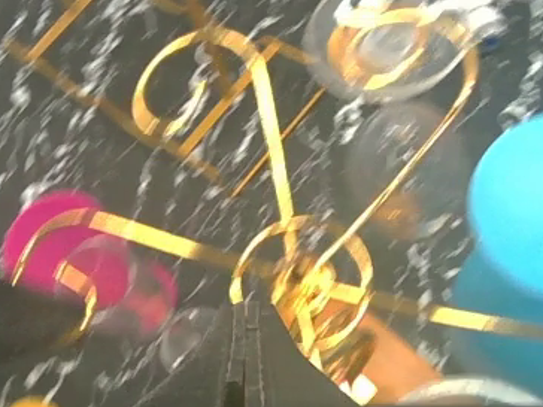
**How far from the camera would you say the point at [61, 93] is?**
It's about 75.1cm away.

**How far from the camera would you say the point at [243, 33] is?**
It's about 73.1cm away.

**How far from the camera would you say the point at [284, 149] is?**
It's about 66.0cm away.

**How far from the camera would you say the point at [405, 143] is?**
It's about 63.0cm away.

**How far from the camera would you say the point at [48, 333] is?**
It's about 26.3cm away.

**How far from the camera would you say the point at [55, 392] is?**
It's about 60.5cm away.

